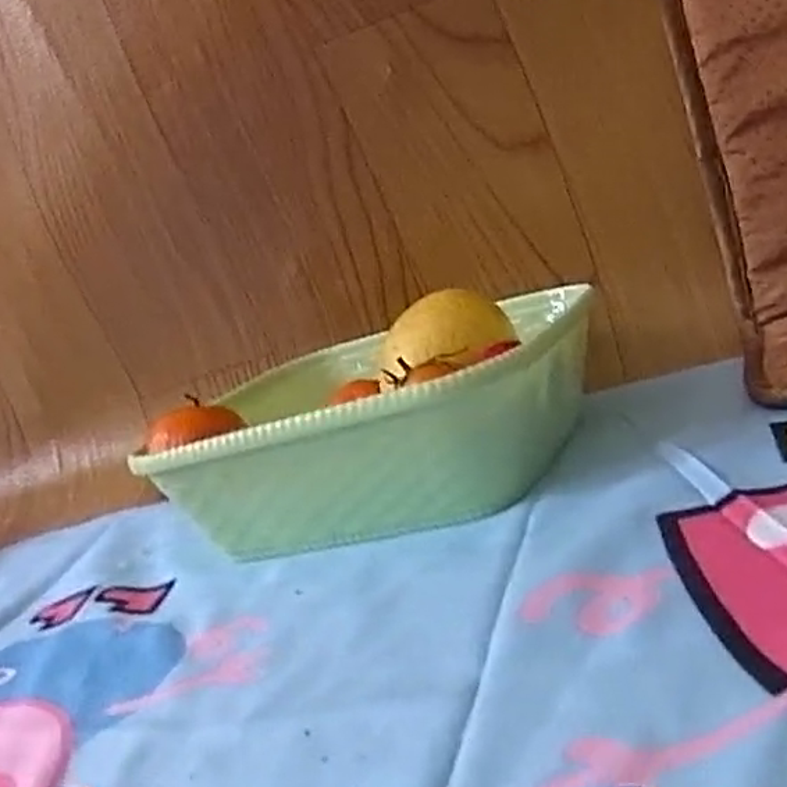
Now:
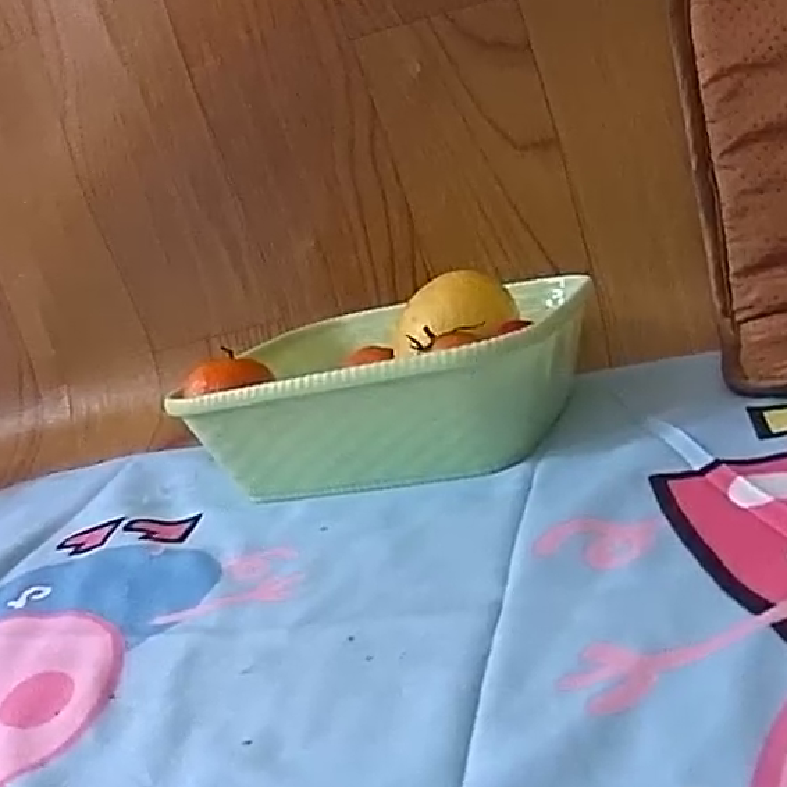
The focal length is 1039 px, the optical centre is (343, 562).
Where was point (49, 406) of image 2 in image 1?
[39, 463]
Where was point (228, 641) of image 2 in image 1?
[178, 738]
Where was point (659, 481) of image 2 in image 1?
[668, 521]
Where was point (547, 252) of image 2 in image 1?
[547, 260]
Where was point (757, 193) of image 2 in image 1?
[770, 179]
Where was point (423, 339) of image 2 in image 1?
[398, 373]
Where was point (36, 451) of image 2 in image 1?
[28, 510]
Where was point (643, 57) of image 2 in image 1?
[633, 39]
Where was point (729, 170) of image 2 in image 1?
[738, 155]
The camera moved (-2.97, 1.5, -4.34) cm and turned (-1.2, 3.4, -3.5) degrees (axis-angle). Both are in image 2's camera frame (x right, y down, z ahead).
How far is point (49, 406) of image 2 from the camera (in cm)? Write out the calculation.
Same point in image 1: (39, 463)
Lens distortion: too large to triangulate
Estimated depth ≈ 64.9 cm
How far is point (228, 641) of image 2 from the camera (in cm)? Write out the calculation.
Same point in image 1: (178, 738)
Lens distortion: small
Corrected for the turn = (178, 738) rotated by (1.2, -3.4, 3.5) degrees = (105, 705)
Parallax in x = 105 − 228 = -123 px
Pixels from centre = 105 − 343 = -238 px
Depth = (focal length × move right − pixels from centre × move ahead) / parallax = (1039 × (-2.97) − (-238) × (-4.34)) / (-123) = (-3085.83 − 1032.92) / (-123) = -4118.75 / (-123) = 33.5 cm
